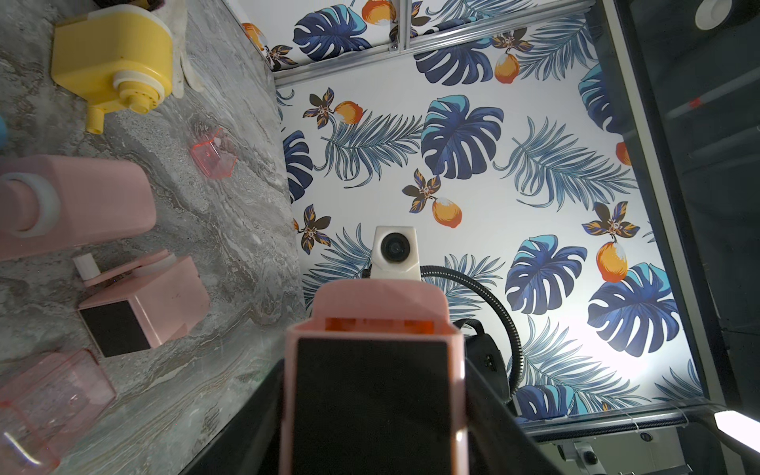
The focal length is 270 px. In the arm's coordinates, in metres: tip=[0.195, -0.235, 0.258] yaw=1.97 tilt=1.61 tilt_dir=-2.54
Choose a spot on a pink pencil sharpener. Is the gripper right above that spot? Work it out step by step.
Pink pencil sharpener: at (67, 403)
Going straight down, the gripper lands: left of the image
Offset right in the image ~ 0.040 m
Offset up in the image ~ 0.064 m
Image right, in the arm's axes = (cos(yaw), sin(yaw)) = (cos(1.97), sin(1.97)) = (-0.389, 0.921)
Image up, in the arm's axes = (-sin(yaw), cos(yaw)) = (-0.921, -0.389)
Move = offset right * image right + offset up * image up = 0.040 * (-0.389, 0.921) + 0.064 * (-0.921, -0.389) = (-0.075, 0.012) m
New position = tip + move = (0.195, -0.235) + (-0.075, 0.012) = (0.120, -0.223) m
Distance to move = sqrt((-0.075)**2 + 0.012**2) = 0.076 m
Lined up (within 0.02 m)? 0.076 >= 0.02, so no
